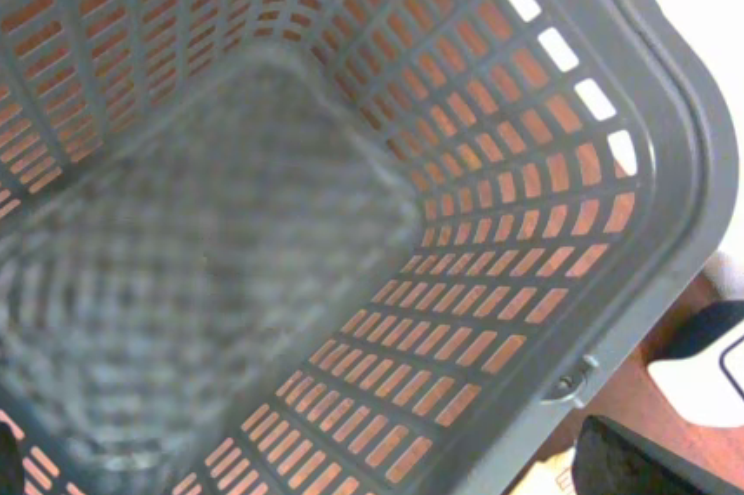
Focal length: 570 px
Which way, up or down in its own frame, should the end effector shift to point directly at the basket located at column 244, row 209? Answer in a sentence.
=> To aim directly at the basket located at column 244, row 209, the end effector must shift, in its own frame, down.
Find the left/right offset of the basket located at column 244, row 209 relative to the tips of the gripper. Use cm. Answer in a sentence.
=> The lateral shift required before the jaws line up with the basket located at column 244, row 209 is 4.9 centimetres left.
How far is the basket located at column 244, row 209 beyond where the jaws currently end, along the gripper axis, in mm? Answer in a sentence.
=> The axial distance from the jaws to the basket located at column 244, row 209 is 365 millimetres.
